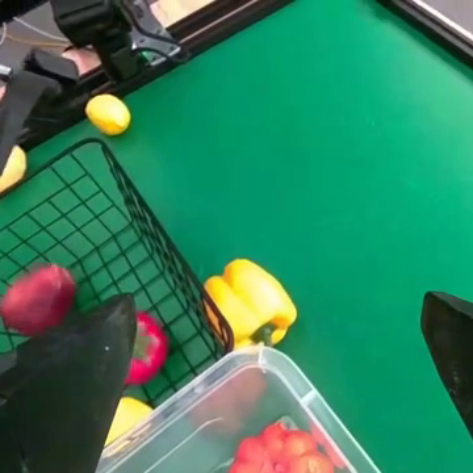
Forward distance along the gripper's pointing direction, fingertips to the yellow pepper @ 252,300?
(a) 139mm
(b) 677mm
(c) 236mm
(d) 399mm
(c) 236mm
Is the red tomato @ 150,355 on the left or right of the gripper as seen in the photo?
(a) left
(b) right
(a) left
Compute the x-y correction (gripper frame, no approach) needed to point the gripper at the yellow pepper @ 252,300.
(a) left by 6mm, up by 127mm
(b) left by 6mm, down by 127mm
(b) left by 6mm, down by 127mm
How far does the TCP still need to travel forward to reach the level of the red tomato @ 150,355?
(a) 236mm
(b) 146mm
(a) 236mm
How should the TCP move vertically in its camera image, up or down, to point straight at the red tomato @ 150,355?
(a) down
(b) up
(a) down
